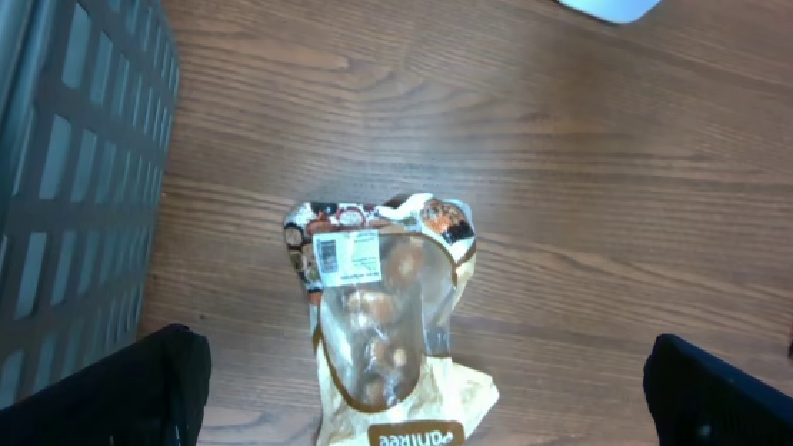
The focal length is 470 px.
Measured across, the white barcode label at (x=346, y=252) comes to 5 cm.
